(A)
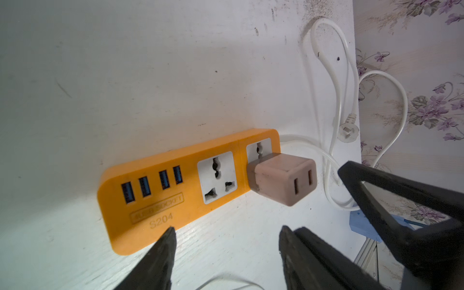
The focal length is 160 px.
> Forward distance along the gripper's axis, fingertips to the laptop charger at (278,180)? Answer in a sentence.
The axial distance from the jaws to the laptop charger at (278,180) is 35 millimeters.
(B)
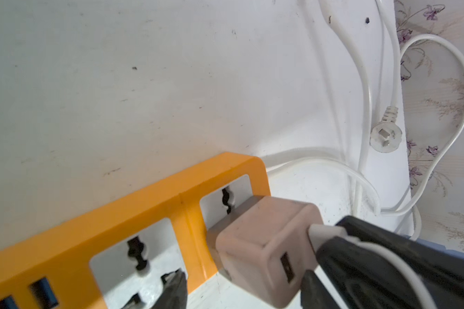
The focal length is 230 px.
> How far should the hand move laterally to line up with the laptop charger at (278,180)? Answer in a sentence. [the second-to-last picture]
I need to move sideways to line up with the laptop charger at (278,180), and the move is 36 millimeters to the right.
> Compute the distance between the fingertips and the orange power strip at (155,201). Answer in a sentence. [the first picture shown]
From the fingertips, the distance to the orange power strip at (155,201) comes to 54 millimeters.
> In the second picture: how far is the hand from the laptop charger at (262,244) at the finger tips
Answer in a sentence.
The gap from the gripper tips to the laptop charger at (262,244) is around 16 millimeters.
